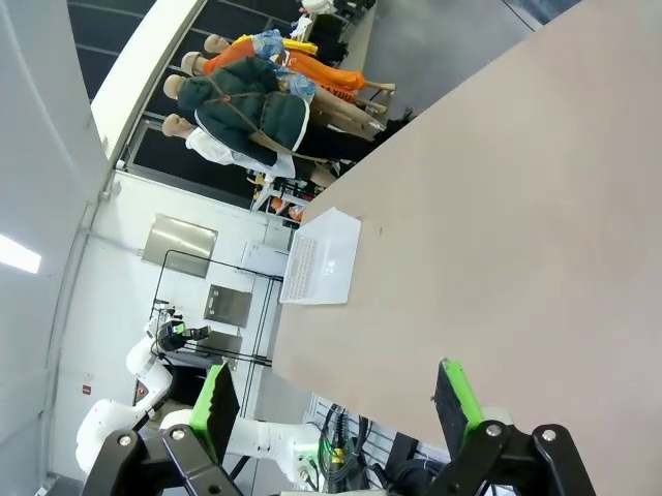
the spot at pixel <197, 233> distance from lens ... 14.0 feet
the spot at pixel <147, 43> distance from lens ... 12.6 feet
the spot at pixel <505, 251> distance from lens ... 1.4 feet
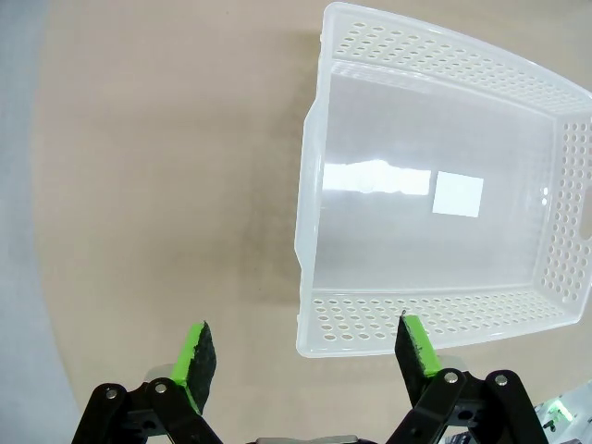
the spot at pixel <545, 290> distance from lens ... 0.9 feet
the spot at pixel <69, 257> distance from lens ... 0.8 feet
the spot at pixel <346, 184> distance from lens ... 0.8 feet
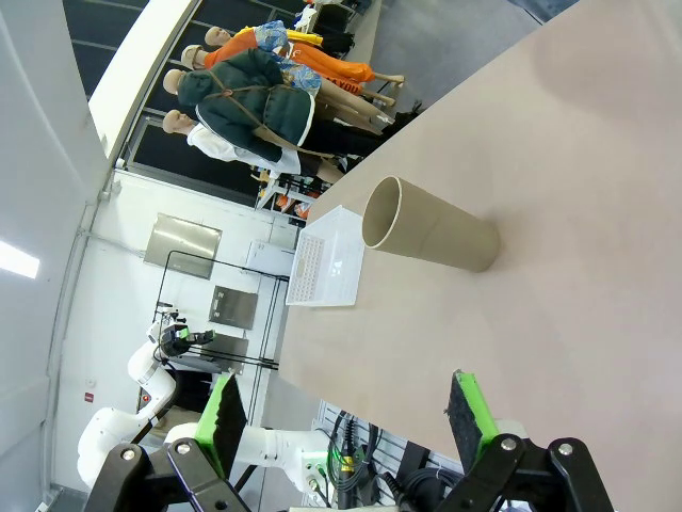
the spot at pixel <380, 122> distance from lens ... 8.8 feet
the spot at pixel <200, 143> distance from lens ... 7.5 feet
the spot at pixel <398, 282> distance from lens ... 2.2 feet
